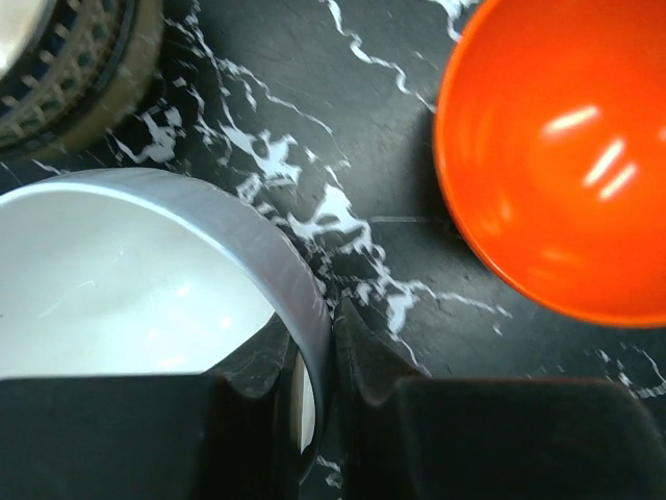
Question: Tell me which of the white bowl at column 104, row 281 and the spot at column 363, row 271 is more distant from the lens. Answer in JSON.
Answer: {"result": "spot at column 363, row 271"}

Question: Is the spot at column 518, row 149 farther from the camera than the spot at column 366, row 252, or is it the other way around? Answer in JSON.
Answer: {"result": "spot at column 366, row 252"}

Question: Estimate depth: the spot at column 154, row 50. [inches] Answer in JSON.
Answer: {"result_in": 5.6}

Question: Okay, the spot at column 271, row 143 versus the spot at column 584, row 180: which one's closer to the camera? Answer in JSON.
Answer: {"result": "spot at column 584, row 180"}

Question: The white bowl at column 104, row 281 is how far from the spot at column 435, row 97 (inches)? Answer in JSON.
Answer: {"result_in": 5.9}

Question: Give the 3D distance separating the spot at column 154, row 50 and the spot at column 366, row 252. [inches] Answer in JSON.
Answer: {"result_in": 4.4}

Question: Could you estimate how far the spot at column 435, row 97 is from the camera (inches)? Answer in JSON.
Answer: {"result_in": 6.7}

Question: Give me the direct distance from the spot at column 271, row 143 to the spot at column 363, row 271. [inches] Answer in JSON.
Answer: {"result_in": 2.7}

